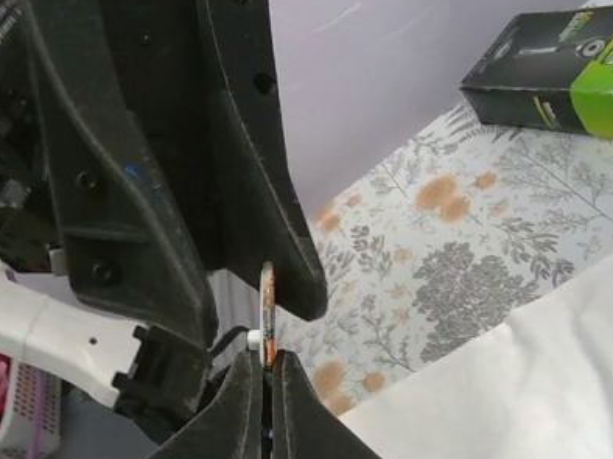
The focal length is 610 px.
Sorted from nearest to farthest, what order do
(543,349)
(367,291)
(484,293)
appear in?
(543,349) → (484,293) → (367,291)

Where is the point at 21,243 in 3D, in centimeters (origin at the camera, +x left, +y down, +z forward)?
(15.8, 0.8, 33.0)

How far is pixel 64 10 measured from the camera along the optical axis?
6.86 inches

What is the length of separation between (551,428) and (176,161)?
314mm

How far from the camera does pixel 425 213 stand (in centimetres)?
61.9

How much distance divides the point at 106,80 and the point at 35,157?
142 millimetres

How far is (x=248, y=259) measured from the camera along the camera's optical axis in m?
0.188

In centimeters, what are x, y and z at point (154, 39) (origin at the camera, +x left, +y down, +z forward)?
(4.8, -6.0, 19.6)

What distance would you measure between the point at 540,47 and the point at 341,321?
0.310m

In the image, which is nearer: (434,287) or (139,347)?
(139,347)

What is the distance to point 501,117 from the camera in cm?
61.4

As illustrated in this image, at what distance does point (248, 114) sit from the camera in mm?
183

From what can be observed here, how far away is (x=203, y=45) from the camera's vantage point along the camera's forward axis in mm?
200

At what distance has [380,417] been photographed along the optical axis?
1.581ft

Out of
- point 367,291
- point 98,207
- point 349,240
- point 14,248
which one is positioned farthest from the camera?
point 349,240

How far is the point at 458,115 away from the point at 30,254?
19.69 inches

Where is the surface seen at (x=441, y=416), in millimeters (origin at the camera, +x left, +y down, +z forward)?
(-100, 139, 448)

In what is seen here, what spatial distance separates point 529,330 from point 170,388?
0.287 meters

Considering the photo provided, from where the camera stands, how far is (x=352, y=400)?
0.519 meters

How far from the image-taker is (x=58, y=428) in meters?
0.829

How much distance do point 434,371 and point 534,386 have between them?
0.084m

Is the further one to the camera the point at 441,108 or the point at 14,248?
the point at 441,108

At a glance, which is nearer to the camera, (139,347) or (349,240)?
(139,347)
